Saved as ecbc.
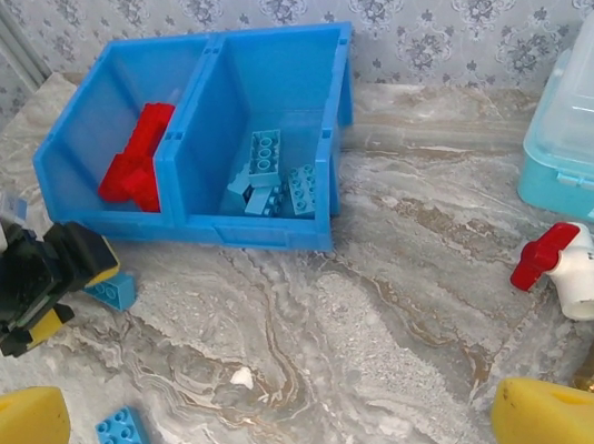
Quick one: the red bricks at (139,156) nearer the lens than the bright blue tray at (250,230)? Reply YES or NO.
NO.

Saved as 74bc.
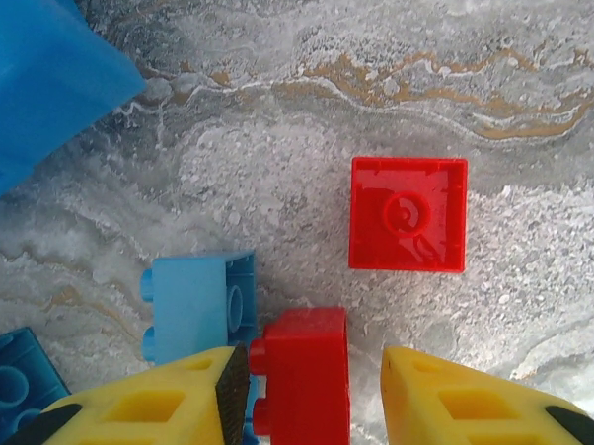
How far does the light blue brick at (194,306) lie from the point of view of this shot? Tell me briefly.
Maybe 9.6 centimetres.

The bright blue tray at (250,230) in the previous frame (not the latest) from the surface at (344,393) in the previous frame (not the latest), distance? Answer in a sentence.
The distance is about 16.7 centimetres.

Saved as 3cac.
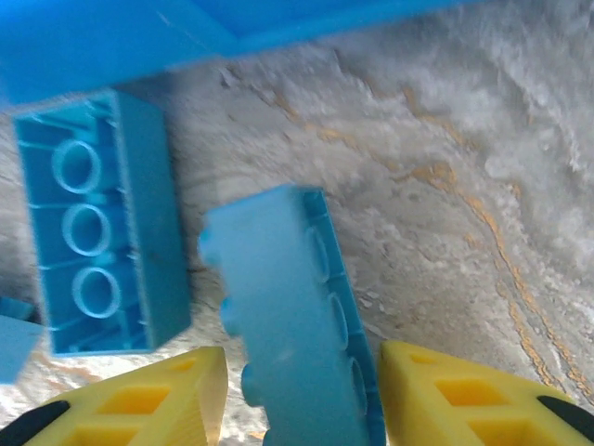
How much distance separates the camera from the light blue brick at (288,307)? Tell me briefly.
Maybe 6.9 centimetres.

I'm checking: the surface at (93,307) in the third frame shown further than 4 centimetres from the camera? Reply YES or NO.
YES.

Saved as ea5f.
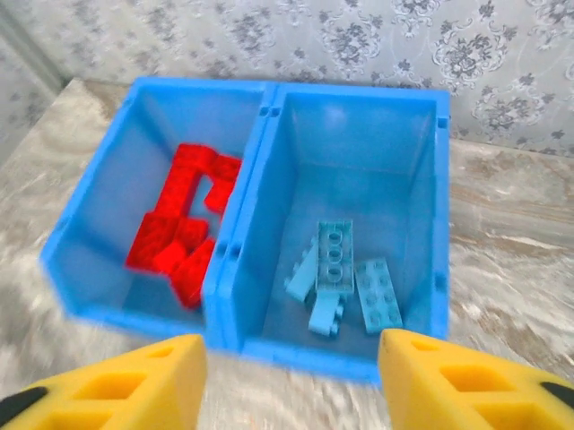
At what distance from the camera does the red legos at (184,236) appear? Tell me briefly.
Approximately 37.2 centimetres.

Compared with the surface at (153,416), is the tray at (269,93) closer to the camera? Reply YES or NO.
NO.

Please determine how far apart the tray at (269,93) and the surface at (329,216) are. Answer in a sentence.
That's roughly 14.1 centimetres.

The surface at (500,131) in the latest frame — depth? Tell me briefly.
Looks like 39.9 centimetres.

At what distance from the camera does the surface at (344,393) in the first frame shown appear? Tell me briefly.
Estimated at 35.9 centimetres.

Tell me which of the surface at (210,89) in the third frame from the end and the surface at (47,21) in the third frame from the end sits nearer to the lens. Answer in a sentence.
The surface at (47,21) in the third frame from the end is closer.

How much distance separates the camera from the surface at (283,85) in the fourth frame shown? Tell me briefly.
Approximately 32.7 centimetres.

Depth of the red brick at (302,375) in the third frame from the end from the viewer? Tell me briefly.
About 9.2 centimetres.

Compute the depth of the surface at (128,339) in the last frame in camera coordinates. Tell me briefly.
Depth: 34.9 centimetres.

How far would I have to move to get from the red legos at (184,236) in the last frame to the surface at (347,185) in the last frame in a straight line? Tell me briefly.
18.7 centimetres

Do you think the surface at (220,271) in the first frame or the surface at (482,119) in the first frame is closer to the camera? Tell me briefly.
The surface at (220,271) in the first frame, it seems.

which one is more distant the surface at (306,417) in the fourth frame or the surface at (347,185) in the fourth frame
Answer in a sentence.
The surface at (347,185) in the fourth frame is the more distant one.

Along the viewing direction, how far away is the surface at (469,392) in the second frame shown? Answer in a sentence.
I'd estimate 6.8 centimetres.

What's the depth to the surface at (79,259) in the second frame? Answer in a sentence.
It's 13.5 centimetres away.

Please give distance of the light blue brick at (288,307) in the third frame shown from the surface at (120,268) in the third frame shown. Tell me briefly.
roughly 4.8 centimetres

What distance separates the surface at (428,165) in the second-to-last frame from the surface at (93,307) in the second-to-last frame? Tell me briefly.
About 9.3 centimetres.

